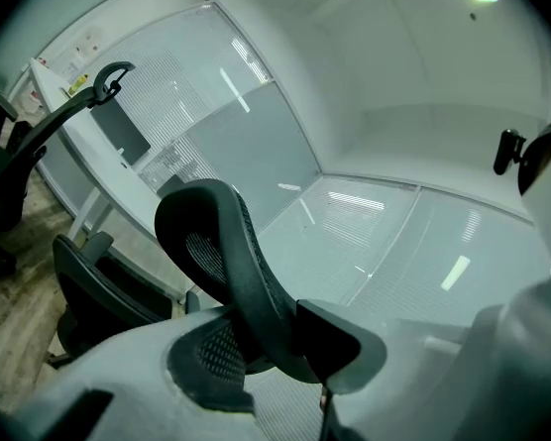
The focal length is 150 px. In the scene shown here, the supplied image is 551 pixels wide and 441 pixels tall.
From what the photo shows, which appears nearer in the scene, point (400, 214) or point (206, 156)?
point (400, 214)

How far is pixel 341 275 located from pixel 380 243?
0.368 m

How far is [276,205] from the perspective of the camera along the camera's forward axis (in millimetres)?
1801

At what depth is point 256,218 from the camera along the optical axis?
5.617ft

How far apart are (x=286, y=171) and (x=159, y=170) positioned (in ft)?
4.352

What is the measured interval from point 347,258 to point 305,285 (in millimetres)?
360

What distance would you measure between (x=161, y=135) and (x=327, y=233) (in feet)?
5.549

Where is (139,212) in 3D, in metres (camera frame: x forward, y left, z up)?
(0.708, 0.808, 0.058)

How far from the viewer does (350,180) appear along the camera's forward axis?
1.597 metres

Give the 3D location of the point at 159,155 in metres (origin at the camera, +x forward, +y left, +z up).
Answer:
(1.067, 1.014, 0.587)

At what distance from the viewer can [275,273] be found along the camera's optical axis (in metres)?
1.213

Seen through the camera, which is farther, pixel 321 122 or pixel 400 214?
pixel 321 122

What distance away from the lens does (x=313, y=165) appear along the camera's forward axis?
1898mm

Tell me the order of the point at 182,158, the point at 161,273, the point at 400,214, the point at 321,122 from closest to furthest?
1. the point at 400,214
2. the point at 182,158
3. the point at 161,273
4. the point at 321,122

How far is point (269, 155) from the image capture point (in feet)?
5.152

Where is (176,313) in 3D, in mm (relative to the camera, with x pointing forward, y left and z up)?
(1230, 1039, -965)

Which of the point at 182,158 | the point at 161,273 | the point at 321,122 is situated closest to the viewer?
the point at 182,158

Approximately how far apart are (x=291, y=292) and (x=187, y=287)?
132.6 centimetres

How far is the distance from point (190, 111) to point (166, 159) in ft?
1.573

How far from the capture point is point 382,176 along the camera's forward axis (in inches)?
52.55

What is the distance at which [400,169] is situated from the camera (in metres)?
1.282

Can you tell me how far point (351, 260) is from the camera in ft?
3.154

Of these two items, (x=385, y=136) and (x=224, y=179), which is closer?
(x=224, y=179)
